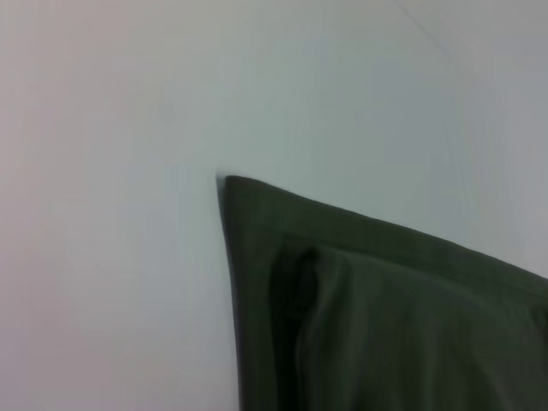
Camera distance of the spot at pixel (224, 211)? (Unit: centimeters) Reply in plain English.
In camera coordinates, the spot at pixel (224, 211) has a depth of 20.9 centimeters.
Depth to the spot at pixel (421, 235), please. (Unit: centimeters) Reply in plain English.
The estimated depth of the spot at pixel (421, 235) from the camera is 32.3 centimeters.
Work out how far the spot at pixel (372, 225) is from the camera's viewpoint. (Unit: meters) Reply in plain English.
The camera sees the spot at pixel (372, 225) at a depth of 0.284 meters.
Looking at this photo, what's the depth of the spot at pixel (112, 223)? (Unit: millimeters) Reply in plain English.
The spot at pixel (112, 223) has a depth from the camera of 171 millimeters.
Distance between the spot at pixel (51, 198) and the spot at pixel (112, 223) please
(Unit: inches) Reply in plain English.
The 3D distance between the spot at pixel (51, 198) and the spot at pixel (112, 223) comes to 0.8 inches.
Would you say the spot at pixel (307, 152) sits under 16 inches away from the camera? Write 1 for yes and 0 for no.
1
